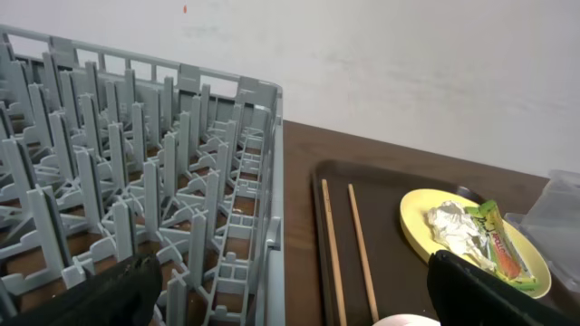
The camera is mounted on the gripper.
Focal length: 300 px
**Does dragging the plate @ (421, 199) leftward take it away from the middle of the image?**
No.

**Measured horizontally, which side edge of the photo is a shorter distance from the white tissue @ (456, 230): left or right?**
Right.

